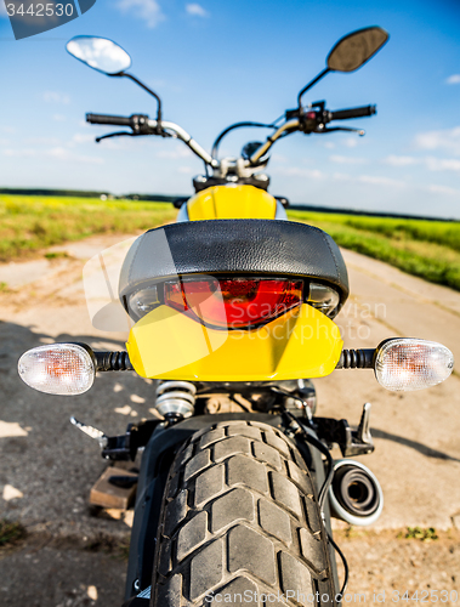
Operator: Give me the depth of the handlebar near (256, 155).
A: 201.5 centimetres B: 61.6 centimetres C: 111.4 centimetres D: 364.5 centimetres
Robot: C
Operator: Which is the more faraway one, the surface at (49, 372) or the brake lever near (341, 129)?
A: the surface at (49, 372) B: the brake lever near (341, 129)
Robot: B
Operator: Please verify whether the lens is less than 100 centimetres from the surface at (415, 380).
A: Yes B: No
Robot: A
Operator: Which is the far one, the surface at (227, 402) or the handlebar grip near (109, 119)?
A: the surface at (227, 402) B: the handlebar grip near (109, 119)
Robot: B
Operator: Tell me how far it is between the handlebar near (256, 155) and the handlebar grip near (109, 119).
A: 39.3 centimetres B: 25.7 centimetres
Robot: A
Operator: The surface at (17, 521) — depth?
A: 55.8 centimetres B: 85.1 centimetres C: 197.6 centimetres D: 129.7 centimetres
Robot: B
Operator: What is the distance between the surface at (49, 372) and the brake lever near (341, 129), measured point to point?
A: 95.8 centimetres B: 54.2 centimetres
Robot: A
